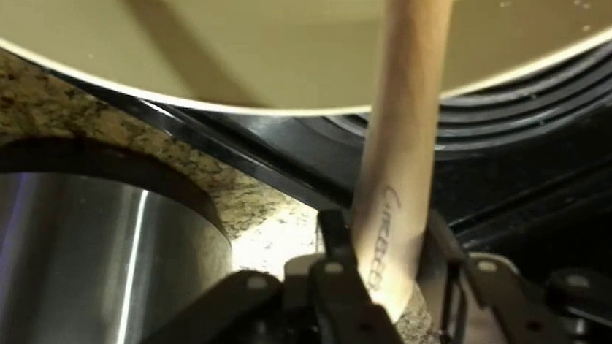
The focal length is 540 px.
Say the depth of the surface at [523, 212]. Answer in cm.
Roughly 35.7 cm.
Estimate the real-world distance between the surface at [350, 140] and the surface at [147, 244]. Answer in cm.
Looks like 14.5 cm.
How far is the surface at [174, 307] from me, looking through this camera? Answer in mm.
It's roughly 332 mm from the lens.
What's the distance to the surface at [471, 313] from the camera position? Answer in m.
Maybe 0.121 m.
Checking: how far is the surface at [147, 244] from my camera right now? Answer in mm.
That's 335 mm.
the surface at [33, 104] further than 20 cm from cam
Yes.
